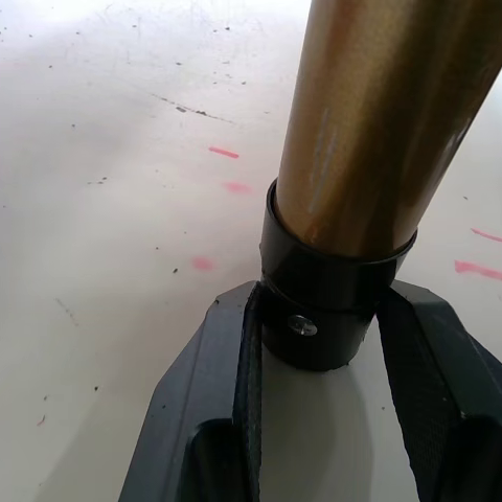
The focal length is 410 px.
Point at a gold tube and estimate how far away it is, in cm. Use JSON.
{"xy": [396, 75], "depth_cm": 5.5}
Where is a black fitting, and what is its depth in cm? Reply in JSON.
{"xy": [319, 298], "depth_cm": 8.0}
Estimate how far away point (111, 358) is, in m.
0.09
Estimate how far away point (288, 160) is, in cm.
7.1
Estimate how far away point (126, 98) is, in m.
0.16
